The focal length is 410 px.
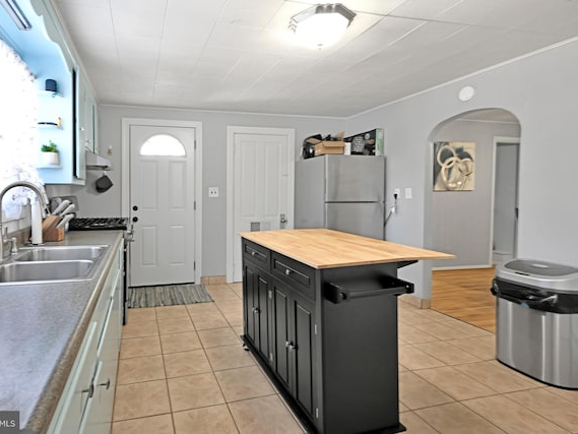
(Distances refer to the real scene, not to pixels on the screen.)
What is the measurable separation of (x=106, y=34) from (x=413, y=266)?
365 centimetres

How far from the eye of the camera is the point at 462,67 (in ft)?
11.6

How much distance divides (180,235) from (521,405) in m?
4.10

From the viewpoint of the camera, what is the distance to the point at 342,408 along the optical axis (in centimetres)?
198

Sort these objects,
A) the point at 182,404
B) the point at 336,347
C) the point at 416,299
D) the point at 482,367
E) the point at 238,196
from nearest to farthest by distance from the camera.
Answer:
the point at 336,347, the point at 182,404, the point at 482,367, the point at 416,299, the point at 238,196

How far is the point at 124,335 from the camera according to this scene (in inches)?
136

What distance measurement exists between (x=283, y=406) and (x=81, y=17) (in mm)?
2657

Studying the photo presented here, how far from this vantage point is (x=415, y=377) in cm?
277

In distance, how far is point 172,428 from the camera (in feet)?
6.95

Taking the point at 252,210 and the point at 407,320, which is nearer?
the point at 407,320

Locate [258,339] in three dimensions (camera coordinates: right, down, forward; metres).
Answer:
(-0.22, 0.89, 2.93)

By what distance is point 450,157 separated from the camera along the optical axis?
6.25 metres

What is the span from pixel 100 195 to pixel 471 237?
544cm

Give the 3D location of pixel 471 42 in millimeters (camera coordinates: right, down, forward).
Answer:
(1302, -1247, 2941)

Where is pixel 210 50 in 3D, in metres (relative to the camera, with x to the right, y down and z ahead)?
(-0.60, -1.27, 3.06)

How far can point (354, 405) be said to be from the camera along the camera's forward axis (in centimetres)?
201

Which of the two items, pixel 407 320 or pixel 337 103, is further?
pixel 337 103

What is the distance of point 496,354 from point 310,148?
3218 millimetres

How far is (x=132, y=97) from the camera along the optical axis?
14.9ft

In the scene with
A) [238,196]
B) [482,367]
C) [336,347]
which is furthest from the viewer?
[238,196]

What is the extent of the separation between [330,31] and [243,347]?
7.84 feet

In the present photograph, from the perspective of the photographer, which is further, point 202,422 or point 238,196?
point 238,196

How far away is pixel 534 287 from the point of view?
2731 millimetres
